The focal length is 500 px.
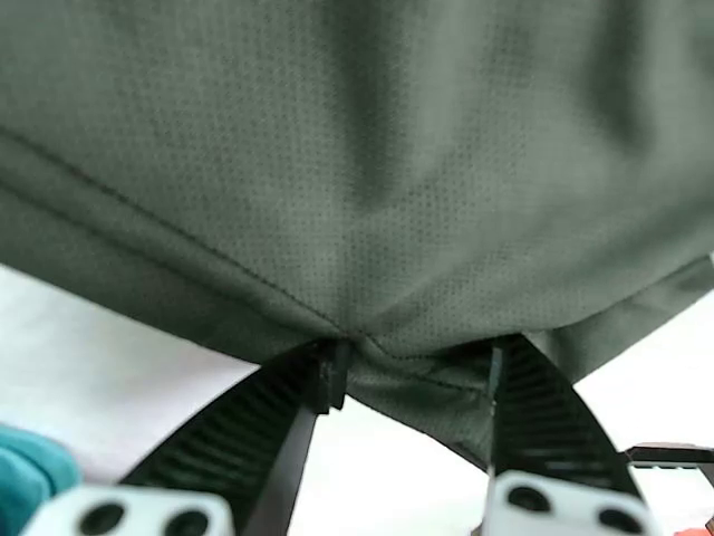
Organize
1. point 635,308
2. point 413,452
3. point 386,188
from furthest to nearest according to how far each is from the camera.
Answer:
1. point 413,452
2. point 635,308
3. point 386,188

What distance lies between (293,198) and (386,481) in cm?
13.2

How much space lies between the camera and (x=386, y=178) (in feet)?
0.301

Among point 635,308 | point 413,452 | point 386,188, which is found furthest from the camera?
point 413,452

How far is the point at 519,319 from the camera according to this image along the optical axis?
12.4 cm

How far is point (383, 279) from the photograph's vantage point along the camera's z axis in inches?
4.18

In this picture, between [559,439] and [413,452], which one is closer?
[559,439]

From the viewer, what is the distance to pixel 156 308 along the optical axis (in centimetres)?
10.3

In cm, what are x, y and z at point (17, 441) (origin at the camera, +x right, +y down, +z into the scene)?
(-8.1, 4.1, 12.1)

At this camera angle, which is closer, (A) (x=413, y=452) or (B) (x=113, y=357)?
(B) (x=113, y=357)

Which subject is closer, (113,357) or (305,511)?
(113,357)

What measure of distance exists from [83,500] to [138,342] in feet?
0.149

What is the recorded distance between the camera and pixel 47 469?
0.420 feet

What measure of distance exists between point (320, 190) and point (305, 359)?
4.0 cm

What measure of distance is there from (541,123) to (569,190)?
0.015m

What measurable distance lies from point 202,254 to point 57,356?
0.043 metres

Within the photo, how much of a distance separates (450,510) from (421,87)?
201 mm

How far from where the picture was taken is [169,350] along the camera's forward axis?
0.118 metres

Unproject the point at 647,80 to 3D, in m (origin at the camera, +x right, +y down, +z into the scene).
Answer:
(0.053, -0.034, 0.091)

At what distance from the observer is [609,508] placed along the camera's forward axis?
2.85 inches

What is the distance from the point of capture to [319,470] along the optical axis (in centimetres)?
16.4

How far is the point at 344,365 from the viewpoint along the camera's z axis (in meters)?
0.119

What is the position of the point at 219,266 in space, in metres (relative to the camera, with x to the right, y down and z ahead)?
(-0.027, -0.001, 0.099)
